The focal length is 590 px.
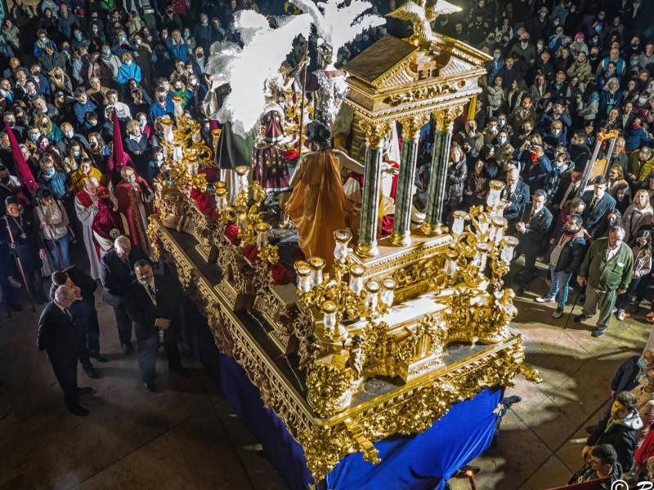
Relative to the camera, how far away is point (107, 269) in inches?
290

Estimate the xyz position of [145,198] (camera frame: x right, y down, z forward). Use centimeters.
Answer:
(-280, -72, 912)

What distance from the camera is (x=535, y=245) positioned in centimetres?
912

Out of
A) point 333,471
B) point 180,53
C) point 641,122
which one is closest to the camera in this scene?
point 333,471

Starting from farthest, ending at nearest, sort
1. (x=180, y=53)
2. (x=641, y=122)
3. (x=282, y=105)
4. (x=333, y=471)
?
(x=180, y=53) > (x=641, y=122) > (x=282, y=105) > (x=333, y=471)

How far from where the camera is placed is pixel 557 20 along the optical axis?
14.7 metres

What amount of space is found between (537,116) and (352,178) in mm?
7792

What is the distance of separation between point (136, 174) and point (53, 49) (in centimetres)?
606

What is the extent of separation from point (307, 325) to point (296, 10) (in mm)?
5093

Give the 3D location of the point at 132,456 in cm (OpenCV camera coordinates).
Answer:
(-221, 241, 674)

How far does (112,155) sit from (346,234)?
229 inches

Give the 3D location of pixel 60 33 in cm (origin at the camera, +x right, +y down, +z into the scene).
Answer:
(-655, -520, 1458)

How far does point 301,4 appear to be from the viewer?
743 centimetres

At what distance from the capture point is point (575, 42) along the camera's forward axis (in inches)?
542

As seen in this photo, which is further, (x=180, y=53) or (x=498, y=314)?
(x=180, y=53)

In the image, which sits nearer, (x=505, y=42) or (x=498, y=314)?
(x=498, y=314)

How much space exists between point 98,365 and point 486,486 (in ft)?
16.9

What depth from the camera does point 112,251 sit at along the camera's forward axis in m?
7.42

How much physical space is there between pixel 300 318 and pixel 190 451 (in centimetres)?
275

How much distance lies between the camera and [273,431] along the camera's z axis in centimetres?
626

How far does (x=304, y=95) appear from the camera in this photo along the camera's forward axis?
729cm

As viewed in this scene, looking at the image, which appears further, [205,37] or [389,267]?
[205,37]

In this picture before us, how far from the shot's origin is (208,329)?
738 cm
